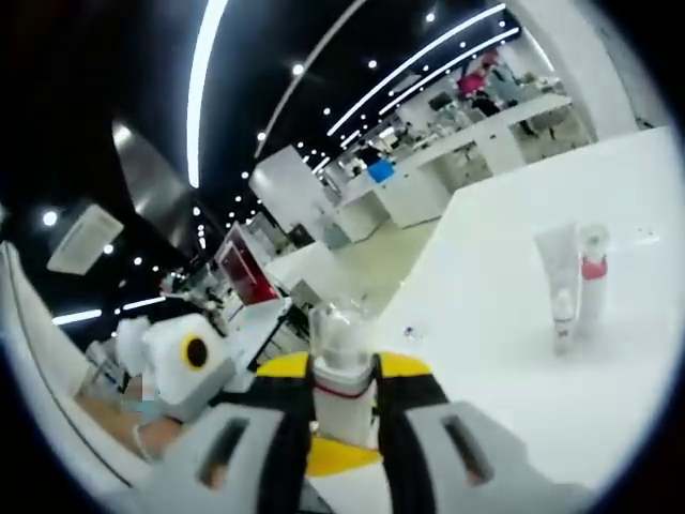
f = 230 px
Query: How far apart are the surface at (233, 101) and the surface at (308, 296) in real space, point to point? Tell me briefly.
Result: Approximately 261 centimetres.
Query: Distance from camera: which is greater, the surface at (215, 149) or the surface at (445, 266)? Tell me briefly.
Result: The surface at (215, 149), it's more distant.
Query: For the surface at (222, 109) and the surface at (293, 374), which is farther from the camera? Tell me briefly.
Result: The surface at (222, 109) is deeper.
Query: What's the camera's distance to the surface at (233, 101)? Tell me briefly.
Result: It's about 213 centimetres away.
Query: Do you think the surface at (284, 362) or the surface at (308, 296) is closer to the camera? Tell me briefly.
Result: Closer: the surface at (284, 362)
